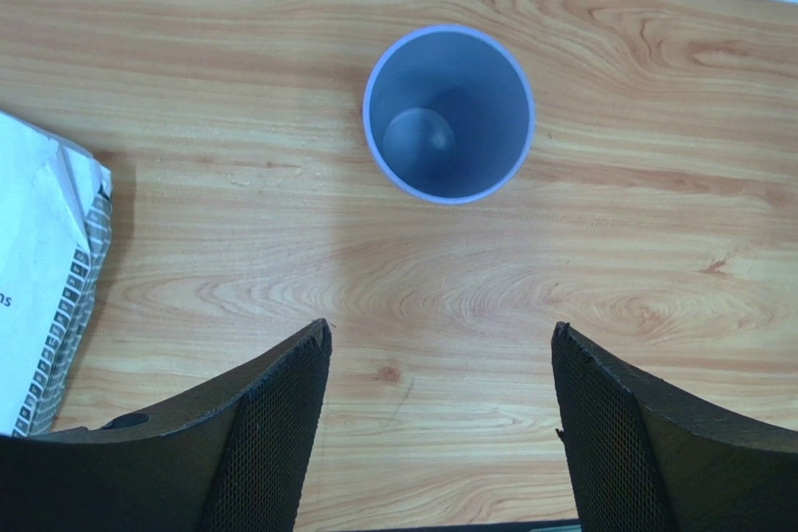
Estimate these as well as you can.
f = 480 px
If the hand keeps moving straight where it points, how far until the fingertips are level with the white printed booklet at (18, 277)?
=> 8.4 centimeters
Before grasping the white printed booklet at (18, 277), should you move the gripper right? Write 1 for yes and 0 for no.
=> 0
